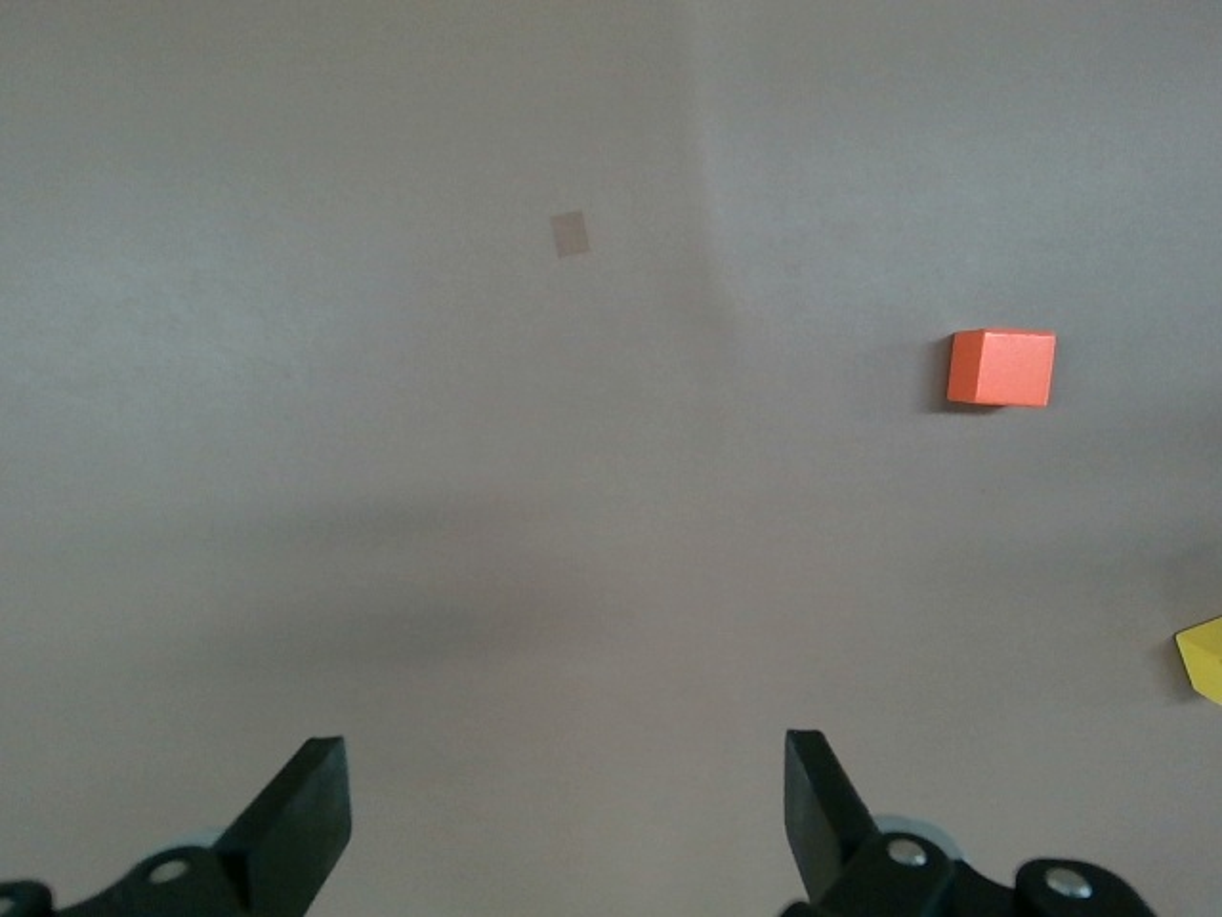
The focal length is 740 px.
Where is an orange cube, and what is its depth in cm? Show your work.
Position in the image: (999, 363)
Endpoints: (999, 403), (1003, 329)
Apparent span = √((1003 - 999)² + (403 - 329)²) = 74 px
Actual span ≈ 4.9 cm
Distance from the camera = focal length · actual span / apparent span = 740 · 4.9 / 74 = 49.0 cm
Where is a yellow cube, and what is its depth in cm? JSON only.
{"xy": [1194, 640], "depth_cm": 53.9}
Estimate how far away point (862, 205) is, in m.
0.52
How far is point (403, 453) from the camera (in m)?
0.55
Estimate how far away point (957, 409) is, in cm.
53.5
